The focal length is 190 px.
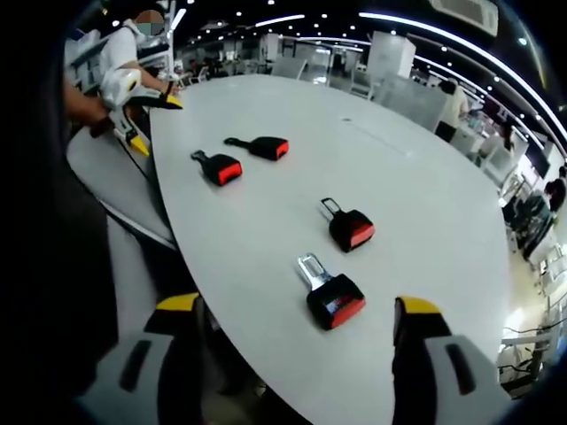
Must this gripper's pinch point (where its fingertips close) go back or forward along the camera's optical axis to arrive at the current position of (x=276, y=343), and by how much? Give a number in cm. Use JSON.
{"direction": "forward", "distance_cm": 3.1}

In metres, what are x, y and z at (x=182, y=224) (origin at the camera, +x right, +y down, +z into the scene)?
(-0.157, 0.012, 0.244)

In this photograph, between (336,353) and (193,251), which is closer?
(336,353)

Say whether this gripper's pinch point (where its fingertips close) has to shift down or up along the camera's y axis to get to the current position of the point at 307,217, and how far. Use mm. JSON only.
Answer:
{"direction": "up", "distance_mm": 60}

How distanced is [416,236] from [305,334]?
0.768ft

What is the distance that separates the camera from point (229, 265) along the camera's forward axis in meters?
0.21

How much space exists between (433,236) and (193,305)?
35.7 centimetres

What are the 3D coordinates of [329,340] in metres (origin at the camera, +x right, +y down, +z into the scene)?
(0.041, 0.129, 0.161)

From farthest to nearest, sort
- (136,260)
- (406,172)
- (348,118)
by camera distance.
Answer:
1. (348,118)
2. (406,172)
3. (136,260)

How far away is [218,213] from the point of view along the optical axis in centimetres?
26.3

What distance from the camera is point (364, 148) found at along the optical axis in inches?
17.57

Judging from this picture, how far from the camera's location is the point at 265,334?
0.16 metres

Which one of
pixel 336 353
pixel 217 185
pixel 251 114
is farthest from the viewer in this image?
pixel 251 114

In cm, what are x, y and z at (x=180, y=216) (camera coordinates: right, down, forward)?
(-16.8, 0.0, 25.3)

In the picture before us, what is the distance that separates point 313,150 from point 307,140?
5.5cm

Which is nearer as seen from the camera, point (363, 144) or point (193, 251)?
point (193, 251)

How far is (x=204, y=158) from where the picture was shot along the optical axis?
1.150 feet

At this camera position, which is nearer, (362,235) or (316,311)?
(316,311)

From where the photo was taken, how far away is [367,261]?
22.7 centimetres

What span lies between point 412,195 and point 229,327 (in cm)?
39.7

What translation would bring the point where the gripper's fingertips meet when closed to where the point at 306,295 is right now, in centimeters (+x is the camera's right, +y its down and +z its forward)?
(1.4, 2.6, 6.9)

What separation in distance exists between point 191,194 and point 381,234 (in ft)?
1.03

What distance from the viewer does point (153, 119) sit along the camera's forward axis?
0.59 metres

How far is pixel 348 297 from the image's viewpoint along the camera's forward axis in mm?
167

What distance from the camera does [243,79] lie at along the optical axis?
1.30 meters

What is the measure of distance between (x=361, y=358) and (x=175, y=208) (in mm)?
328

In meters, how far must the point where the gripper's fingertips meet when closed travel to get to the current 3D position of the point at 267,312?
0.07
